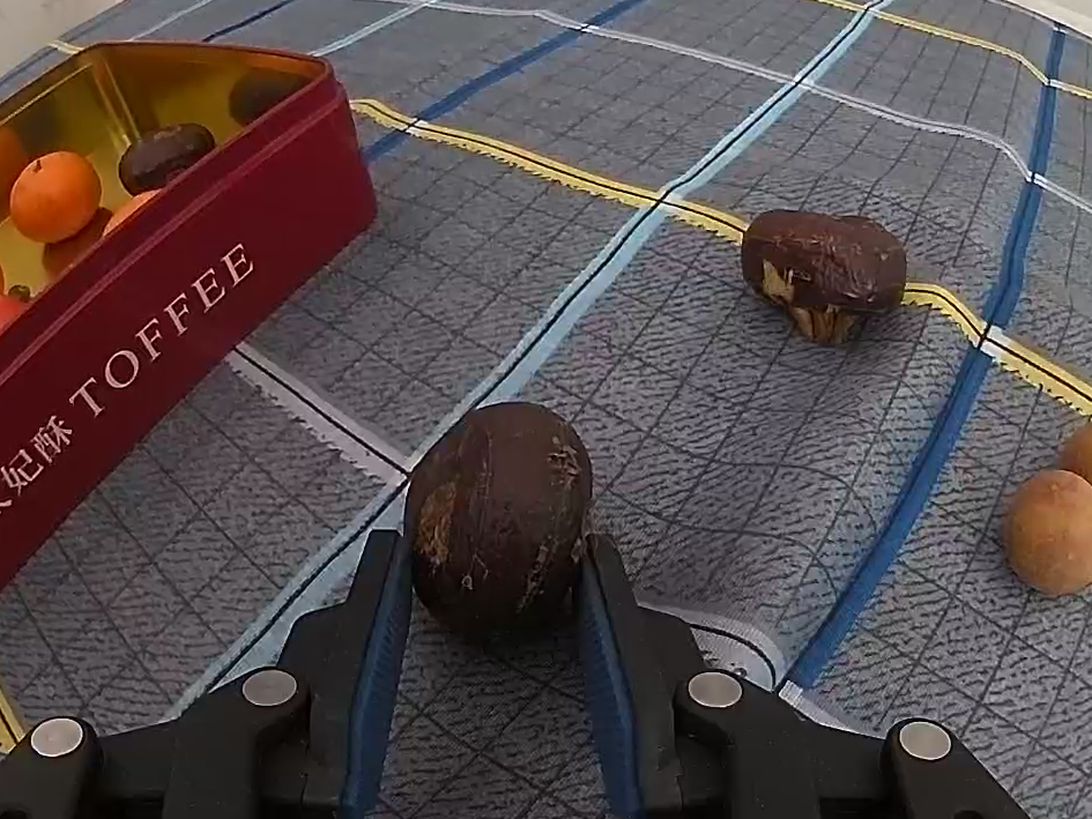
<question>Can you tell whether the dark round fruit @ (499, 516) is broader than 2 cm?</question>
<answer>Yes</answer>
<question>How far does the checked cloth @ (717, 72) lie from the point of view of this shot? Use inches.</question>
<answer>10.2 in or so.</answer>
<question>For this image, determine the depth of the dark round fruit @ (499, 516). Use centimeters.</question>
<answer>Looks like 10.7 cm.</answer>
